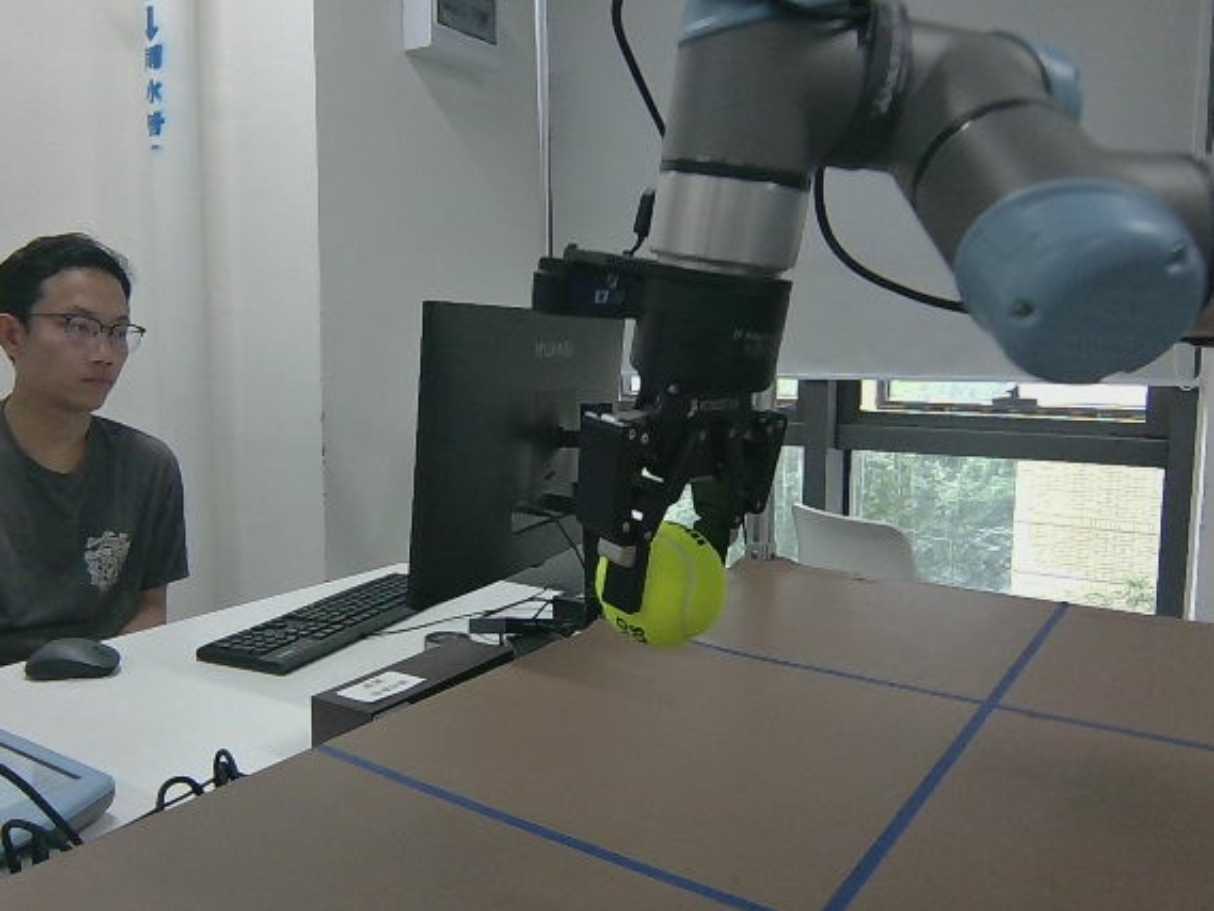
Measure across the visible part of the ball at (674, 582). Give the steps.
True span ≈ 6.7 cm
Endpoints: (608, 622), (718, 556)
Span in pixels = √((718 − 608)² + (622 − 556)²) = 128 px
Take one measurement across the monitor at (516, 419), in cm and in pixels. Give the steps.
True span ≈ 31.9 cm
Endpoints: (508, 578), (523, 307)
Span in pixels = √((523 − 508)² + (578 − 307)²) = 271 px
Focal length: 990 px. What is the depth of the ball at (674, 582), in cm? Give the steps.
Depth = focal length × true span / span in pixels = 990 × 6.7 / 128 = 51.8 cm
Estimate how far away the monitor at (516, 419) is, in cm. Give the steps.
Depth = focal length × true span / span in pixels = 990 × 31.9 / 271 = 116.5 cm
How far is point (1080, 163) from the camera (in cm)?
40.7
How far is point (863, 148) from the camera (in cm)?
48.2
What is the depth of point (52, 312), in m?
1.418
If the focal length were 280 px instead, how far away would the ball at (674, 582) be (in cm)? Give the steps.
Depth = focal length × true span / span in pixels = 280 × 6.7 / 128 = 14.7 cm
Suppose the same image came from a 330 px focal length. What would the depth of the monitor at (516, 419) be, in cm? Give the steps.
Depth = focal length × true span / span in pixels = 330 × 31.9 / 271 = 38.8 cm
